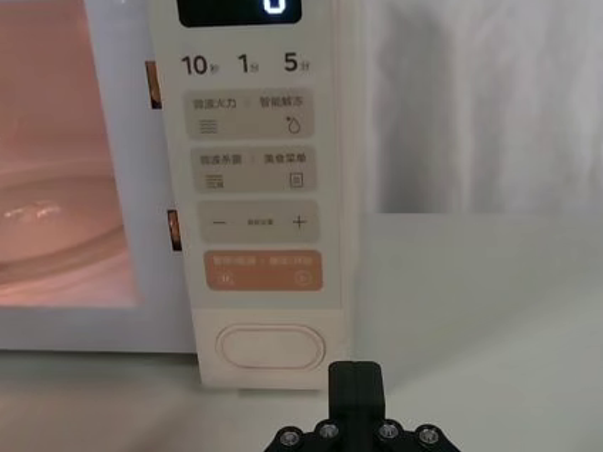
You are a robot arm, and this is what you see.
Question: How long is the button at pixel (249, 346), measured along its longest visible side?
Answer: About 5.8 cm

